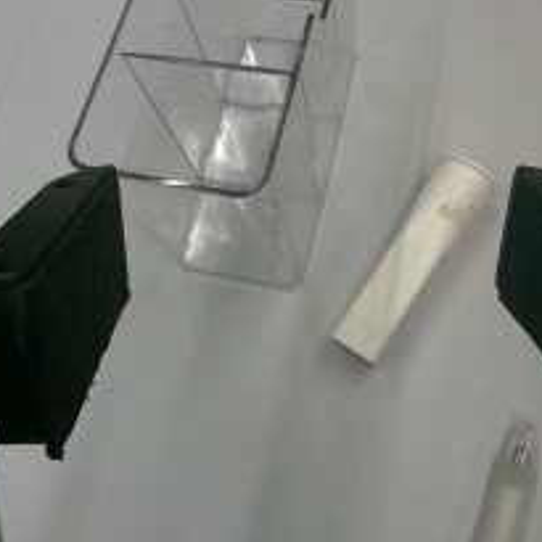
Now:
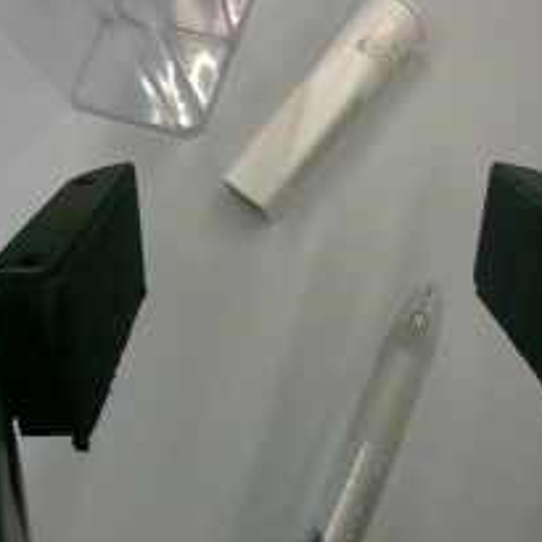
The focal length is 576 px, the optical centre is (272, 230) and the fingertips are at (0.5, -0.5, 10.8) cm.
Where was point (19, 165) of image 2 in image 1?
[136, 321]
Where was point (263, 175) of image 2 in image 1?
[368, 333]
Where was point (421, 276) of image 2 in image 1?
[516, 412]
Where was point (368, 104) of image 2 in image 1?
[448, 252]
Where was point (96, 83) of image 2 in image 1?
[200, 243]
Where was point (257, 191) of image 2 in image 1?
[365, 347]
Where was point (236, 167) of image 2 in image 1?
[343, 326]
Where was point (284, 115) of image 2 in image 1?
[380, 276]
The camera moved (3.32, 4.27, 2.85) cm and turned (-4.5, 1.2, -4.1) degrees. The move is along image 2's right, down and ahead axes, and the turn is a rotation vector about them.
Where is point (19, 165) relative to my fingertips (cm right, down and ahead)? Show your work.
Match in image 1: (136, 321)
Lens distortion: small
Corrected for the turn = (136, 321) rotated by (4.5, -1.2, 4.1) degrees = (120, 265)
Disparity in x = 120 - 19 = 101 px
Pixels from centre = 120 - 272 = -152 px
Depth = (focal length * move right - pixels from centre * move ahead) / disparity = (576 * 3.32 - (-152) * 2.85) / 101 = (1912.32 - (-433.2)) / 101 = 2345.52 / 101 = 23.2 cm
Right of the camera = (x - centre x) * depth / focal length = (19 - 272) * 23.2 / 576 = -10.2 cm
Down from the camera = (y - centre y) * depth / focal length = (165 - 230) * 23.2 / 576 = -2.6 cm
From the fingertips = (right, down, depth) - fingertips = (-10.2, -2.6, 23.2) - (0.5, -0.5, 10.8) = (-10.7, -2.1, 12.4) cm
Between the fingers? no
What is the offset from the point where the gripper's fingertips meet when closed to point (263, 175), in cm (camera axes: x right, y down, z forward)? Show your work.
Match in image 1: (368, 333)
Lens distortion: small
Corrected for the turn = (368, 333) rotated by (4.5, -1.2, 4.1) degrees = (349, 293)
Disparity in y = 293 - 175 = 118 px
Pixels from centre = 293 - 230 = 63 px
Depth = (focal length * move down - pixels from centre * move ahead) / disparity = (576 * 4.27 - 63 * 2.85) / 118 = (2459.52 - 179.55) / 118 = 2279.97 / 118 = 19.3 cm
Right of the camera = (x - centre x) * depth / focal length = (263 - 272) * 19.3 / 576 = -0.3 cm
Down from the camera = (y - centre y) * depth / focal length = (175 - 230) * 19.3 / 576 = -1.8 cm
From the fingertips = (right, down, depth) - fingertips = (-0.3, -1.8, 19.3) - (0.5, -0.5, 10.8) = (-0.8, -1.3, 8.5) cm
Between the fingers? no
